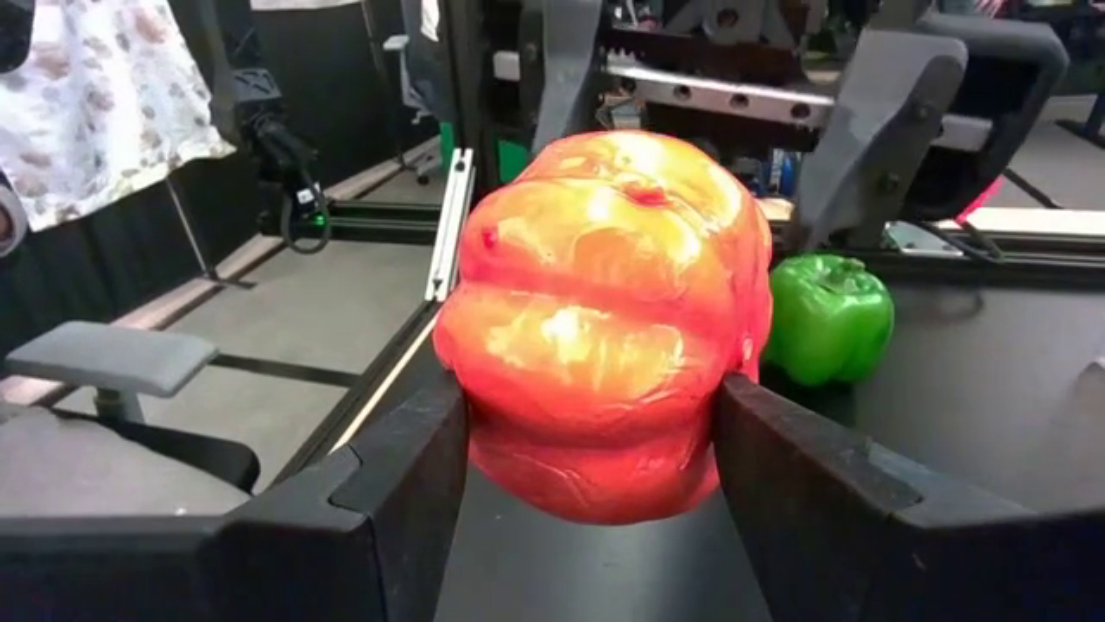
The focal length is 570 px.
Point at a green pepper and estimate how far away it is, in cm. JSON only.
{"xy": [834, 303], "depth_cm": 34.4}
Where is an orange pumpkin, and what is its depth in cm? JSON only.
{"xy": [605, 317], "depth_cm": 9.5}
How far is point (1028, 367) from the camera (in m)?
0.389
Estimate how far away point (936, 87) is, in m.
0.153
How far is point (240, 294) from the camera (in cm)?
221.7
